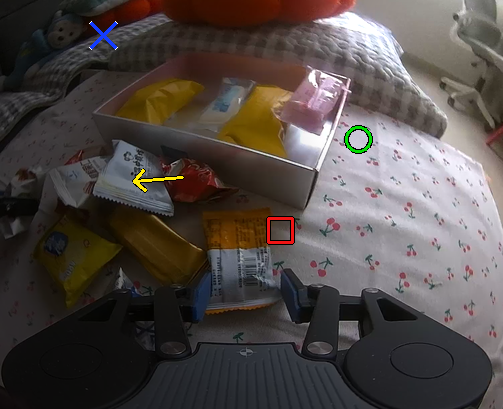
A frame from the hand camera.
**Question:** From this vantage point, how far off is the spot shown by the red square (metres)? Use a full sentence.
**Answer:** From the viewpoint of this photo, the spot shown by the red square is 0.192 m away.

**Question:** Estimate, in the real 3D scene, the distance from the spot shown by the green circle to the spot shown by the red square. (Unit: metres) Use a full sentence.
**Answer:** In the real scene, the spot shown by the green circle and the spot shown by the red square are separated by 0.162 m, point to point.

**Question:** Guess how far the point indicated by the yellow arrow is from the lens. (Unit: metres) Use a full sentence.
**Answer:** The point indicated by the yellow arrow appears at a camera distance of 0.173 m.

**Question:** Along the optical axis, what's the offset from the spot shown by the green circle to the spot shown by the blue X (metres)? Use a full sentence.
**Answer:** The depth gap between the spot shown by the green circle and the farther spot shown by the blue X is 0.188 m.

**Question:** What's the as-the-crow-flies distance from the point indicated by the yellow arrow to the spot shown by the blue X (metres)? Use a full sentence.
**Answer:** Going straight from the point indicated by the yellow arrow to the spot shown by the blue X covers 0.596 m.

